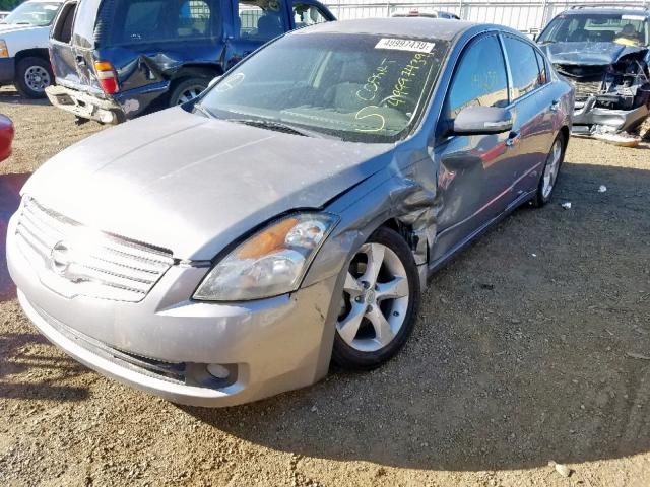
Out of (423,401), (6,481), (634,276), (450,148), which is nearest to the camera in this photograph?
(6,481)

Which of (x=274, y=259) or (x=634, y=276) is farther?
(x=634, y=276)

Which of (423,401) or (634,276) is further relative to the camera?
(634,276)

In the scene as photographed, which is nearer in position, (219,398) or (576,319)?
(219,398)

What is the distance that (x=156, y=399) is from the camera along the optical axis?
8.40 feet

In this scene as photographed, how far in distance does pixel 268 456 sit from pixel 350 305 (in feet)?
2.47

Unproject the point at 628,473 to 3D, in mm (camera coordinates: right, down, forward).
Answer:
(1250, 948, 2268)

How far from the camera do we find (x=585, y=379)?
2801 millimetres

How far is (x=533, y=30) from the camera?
15.1 meters

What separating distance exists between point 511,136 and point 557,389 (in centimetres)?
187

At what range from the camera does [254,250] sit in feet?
6.93

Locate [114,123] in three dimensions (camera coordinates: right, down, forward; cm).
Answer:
(-237, -135, 618)

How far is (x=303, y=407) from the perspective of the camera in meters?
2.53

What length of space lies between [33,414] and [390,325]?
67.0 inches

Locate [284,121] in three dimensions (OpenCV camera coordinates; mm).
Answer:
(-227, -691, 3105)

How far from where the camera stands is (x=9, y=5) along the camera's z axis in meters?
35.1

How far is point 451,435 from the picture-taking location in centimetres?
241

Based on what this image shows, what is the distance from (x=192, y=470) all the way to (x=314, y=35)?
2.82 metres

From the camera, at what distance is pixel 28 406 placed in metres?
2.48

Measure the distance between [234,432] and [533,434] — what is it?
132 cm

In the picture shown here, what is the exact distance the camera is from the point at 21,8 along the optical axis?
11484mm

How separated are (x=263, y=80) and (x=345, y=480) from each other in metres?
2.44

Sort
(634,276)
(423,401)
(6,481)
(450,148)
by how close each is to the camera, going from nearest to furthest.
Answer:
(6,481) < (423,401) < (450,148) < (634,276)
